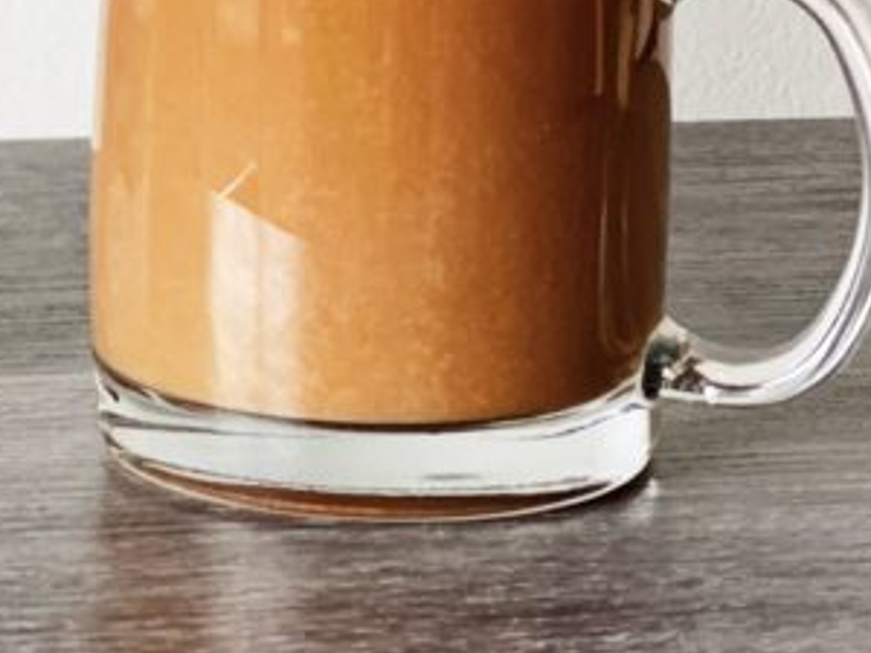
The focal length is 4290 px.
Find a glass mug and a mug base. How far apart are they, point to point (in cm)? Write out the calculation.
Glass mug: pixel (419, 163), depth ≈ 63.7 cm
Mug base: pixel (378, 460), depth ≈ 63.9 cm
Gap across the image ≈ 4.5 cm
Depth gap = 63.9 - 63.7 = 0.2 cm
Straight-line distance = sqrt(gap across the image^2 + depth gap^2) = sqrt(4.5^2 + 0.2^2) = 4.5 cm
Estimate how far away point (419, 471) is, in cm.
64.0
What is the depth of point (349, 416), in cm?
63.8
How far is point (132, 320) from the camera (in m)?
0.658
